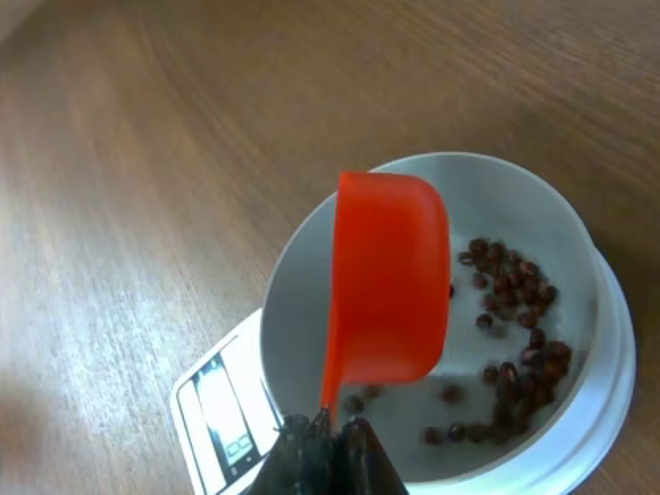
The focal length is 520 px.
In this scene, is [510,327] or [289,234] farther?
[289,234]

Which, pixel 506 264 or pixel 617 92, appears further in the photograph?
pixel 617 92

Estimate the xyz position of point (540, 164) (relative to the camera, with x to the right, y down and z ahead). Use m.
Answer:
(0.113, -0.045, 0.275)

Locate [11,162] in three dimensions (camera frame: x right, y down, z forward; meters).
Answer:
(-0.354, -0.095, 0.576)

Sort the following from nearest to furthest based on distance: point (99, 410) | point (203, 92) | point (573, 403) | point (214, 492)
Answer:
point (573, 403), point (214, 492), point (99, 410), point (203, 92)

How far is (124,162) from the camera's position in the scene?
46.7 centimetres

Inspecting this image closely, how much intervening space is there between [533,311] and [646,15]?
0.689 feet

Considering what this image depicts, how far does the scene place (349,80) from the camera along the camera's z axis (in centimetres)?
37.8

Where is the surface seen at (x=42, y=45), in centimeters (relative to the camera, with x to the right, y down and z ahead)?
(-39.2, -27.6, 70.6)

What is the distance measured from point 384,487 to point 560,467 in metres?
0.146

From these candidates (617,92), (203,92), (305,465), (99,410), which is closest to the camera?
(305,465)

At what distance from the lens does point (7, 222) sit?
1.696 feet

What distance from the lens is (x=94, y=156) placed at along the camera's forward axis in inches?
19.53

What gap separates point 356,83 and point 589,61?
15.4 cm

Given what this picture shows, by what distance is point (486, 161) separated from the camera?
0.185 metres

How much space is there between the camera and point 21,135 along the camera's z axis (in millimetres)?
599

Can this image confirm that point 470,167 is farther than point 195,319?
No

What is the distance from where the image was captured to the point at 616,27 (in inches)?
11.57

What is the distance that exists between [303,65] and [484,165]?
264 millimetres

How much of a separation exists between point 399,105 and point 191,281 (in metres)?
0.184

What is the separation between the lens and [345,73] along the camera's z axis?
0.385 meters

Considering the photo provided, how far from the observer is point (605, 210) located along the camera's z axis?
24.7cm

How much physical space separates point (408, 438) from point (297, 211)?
7.20 inches
